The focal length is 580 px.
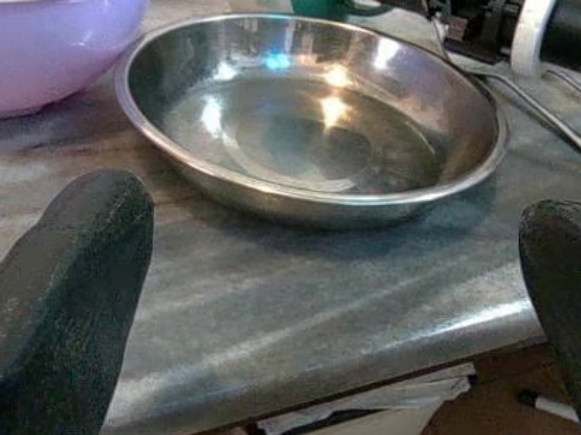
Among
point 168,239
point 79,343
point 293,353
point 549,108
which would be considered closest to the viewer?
point 79,343

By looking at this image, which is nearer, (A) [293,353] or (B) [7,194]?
(A) [293,353]

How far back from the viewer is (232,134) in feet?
0.818

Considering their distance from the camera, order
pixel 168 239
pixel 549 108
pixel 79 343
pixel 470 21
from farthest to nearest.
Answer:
1. pixel 549 108
2. pixel 470 21
3. pixel 168 239
4. pixel 79 343

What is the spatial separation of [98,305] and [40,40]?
0.497ft

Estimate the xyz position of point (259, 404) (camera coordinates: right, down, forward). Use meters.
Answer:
(-0.009, 0.053, 0.168)

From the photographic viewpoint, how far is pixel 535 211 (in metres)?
0.099

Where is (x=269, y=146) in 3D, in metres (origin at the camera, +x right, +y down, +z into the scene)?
(-0.009, -0.031, 0.250)

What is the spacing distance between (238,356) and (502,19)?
0.595 ft

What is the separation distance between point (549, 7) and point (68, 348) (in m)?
0.228

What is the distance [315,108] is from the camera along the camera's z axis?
0.274 m

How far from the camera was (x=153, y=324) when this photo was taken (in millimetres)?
171

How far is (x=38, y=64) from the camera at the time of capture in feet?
0.667

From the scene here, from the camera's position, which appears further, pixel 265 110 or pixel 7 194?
pixel 265 110

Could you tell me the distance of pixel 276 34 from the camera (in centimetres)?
28.7

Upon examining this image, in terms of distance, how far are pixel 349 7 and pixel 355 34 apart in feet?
0.116

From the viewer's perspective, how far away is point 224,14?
0.904ft

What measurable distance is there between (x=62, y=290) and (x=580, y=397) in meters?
0.072

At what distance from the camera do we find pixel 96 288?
0.075 meters

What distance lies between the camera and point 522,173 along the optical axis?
10.35 inches

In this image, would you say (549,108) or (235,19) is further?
(549,108)

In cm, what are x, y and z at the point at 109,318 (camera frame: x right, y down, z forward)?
(-2.5, 1.4, 8.1)

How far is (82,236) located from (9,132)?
183 mm
